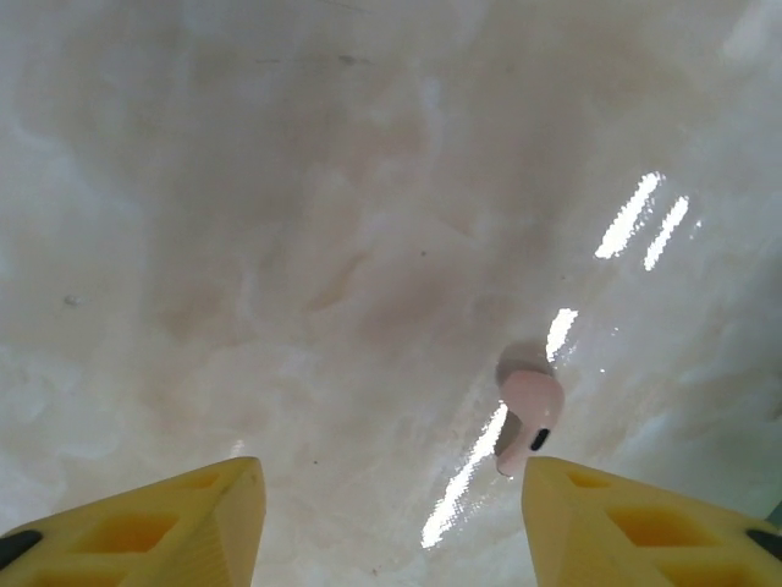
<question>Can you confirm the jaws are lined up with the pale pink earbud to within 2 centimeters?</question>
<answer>no</answer>
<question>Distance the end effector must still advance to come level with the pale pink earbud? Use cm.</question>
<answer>3.5 centimeters</answer>
